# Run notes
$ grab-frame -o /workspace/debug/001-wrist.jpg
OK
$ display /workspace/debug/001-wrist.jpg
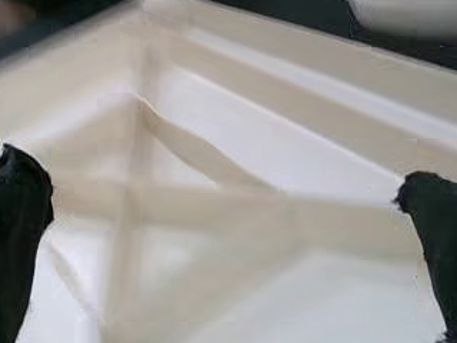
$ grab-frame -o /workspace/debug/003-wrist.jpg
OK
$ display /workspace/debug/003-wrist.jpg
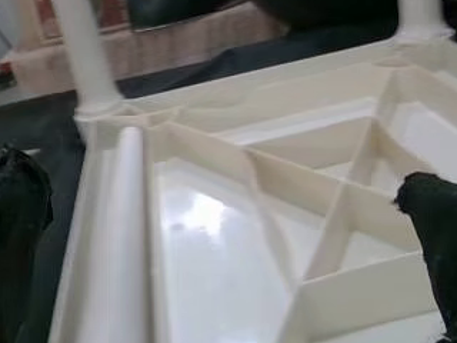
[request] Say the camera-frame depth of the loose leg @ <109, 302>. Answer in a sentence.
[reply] I'd estimate 0.298 metres.
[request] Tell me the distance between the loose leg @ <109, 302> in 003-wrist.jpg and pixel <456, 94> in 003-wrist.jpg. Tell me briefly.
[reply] Looks like 0.309 metres.
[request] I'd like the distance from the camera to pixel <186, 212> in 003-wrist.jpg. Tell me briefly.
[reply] Close to 0.414 metres.
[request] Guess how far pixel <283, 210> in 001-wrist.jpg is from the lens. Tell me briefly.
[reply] Roughly 0.274 metres.
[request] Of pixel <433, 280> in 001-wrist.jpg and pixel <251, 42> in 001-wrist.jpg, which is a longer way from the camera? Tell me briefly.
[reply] Pixel <251, 42> in 001-wrist.jpg.
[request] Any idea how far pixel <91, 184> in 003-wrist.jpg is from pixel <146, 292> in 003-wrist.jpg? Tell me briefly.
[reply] About 0.153 metres.
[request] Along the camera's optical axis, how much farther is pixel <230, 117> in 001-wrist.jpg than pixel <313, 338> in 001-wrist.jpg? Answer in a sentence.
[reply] That's about 0.139 metres.
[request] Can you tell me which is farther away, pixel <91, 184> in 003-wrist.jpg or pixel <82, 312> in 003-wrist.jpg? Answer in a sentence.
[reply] Pixel <91, 184> in 003-wrist.jpg lies farther out.
